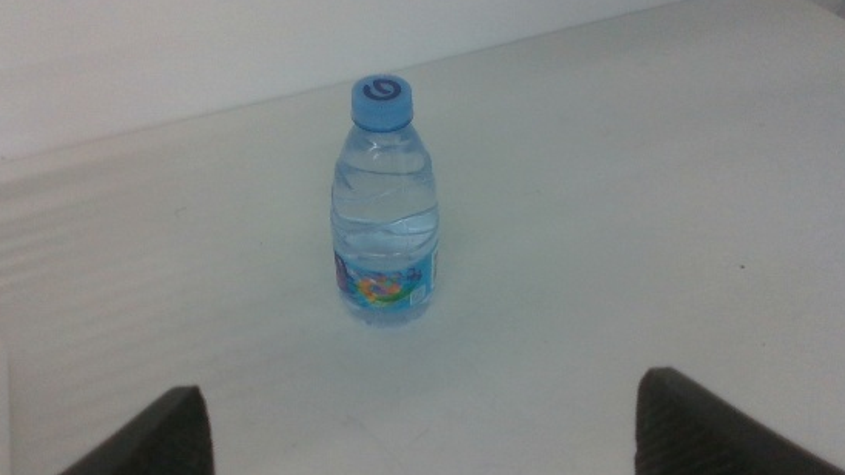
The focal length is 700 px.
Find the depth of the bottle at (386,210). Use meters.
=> 0.399 meters, roughly.
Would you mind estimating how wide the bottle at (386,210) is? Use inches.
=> Close to 2.4 inches.
